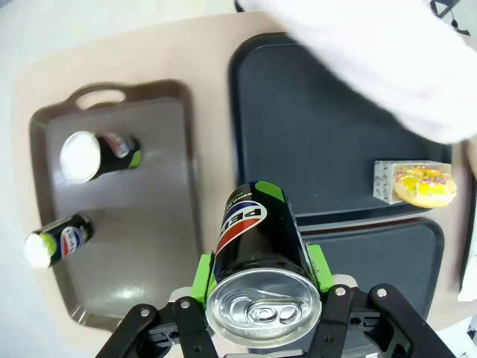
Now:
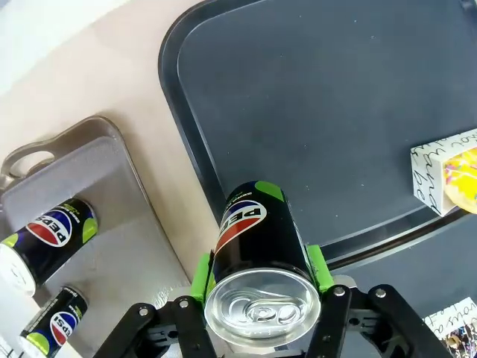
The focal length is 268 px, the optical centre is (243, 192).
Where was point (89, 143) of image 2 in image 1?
[157, 99]
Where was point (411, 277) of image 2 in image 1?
[365, 265]
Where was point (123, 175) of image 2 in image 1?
[176, 128]
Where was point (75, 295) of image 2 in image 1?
[87, 221]
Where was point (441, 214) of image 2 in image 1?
[389, 203]
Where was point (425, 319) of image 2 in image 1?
hidden
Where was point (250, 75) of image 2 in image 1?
[283, 88]
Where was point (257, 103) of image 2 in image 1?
[283, 106]
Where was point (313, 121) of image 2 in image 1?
[315, 127]
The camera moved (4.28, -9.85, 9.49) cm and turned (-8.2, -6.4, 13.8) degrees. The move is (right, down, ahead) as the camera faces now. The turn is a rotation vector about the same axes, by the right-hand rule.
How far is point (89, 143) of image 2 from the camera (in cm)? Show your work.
In image 1: (157, 99)
Lens distortion: too large to triangulate
Depth by eye ≈ 23.8 cm
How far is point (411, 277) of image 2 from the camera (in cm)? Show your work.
In image 1: (365, 265)
Lens distortion: too large to triangulate
Depth by eye ≈ 27.8 cm
